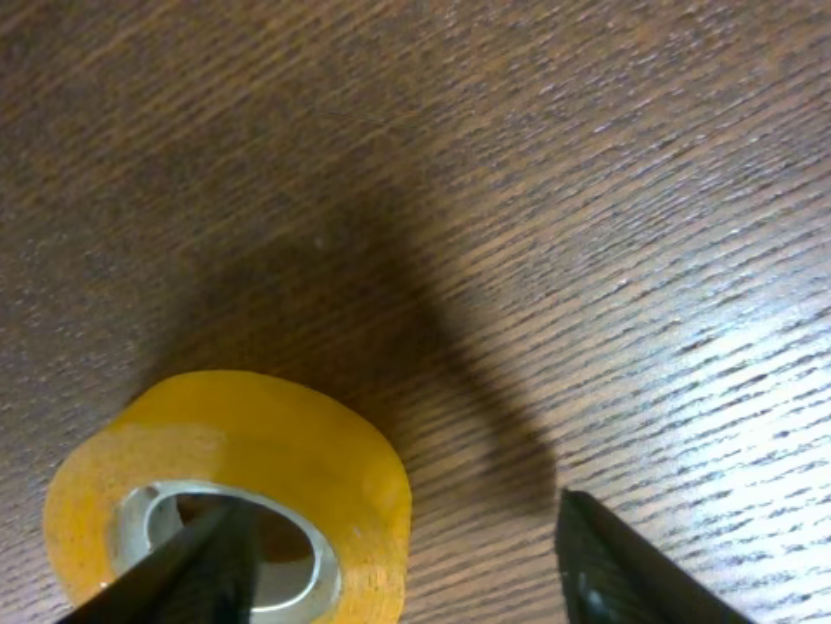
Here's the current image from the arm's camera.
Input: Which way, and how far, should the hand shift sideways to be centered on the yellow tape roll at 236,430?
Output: 0.025m to the left
